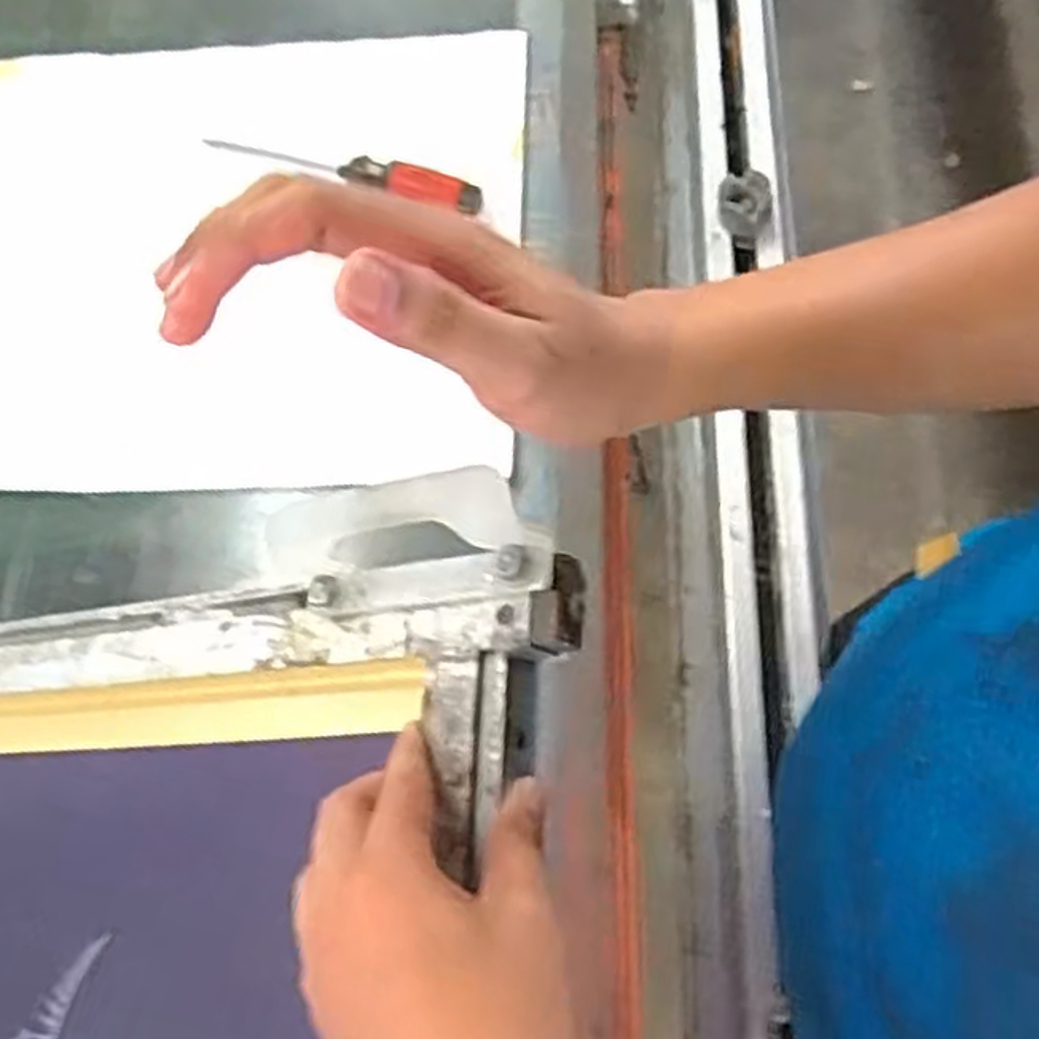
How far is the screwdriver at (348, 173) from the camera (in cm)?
79.6
